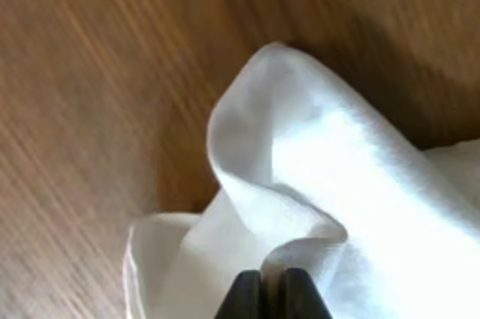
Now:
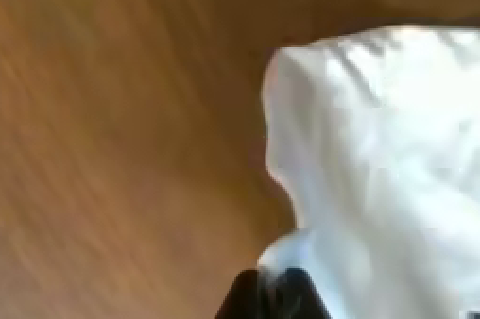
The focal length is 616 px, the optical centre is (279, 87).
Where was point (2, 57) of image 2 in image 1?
out of view
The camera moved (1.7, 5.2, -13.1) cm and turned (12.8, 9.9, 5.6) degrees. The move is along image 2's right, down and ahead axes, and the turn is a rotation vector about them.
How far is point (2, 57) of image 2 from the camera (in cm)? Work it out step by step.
In image 1: out of view, so can't triangulate
Estimated depth ≈ 25.8 cm
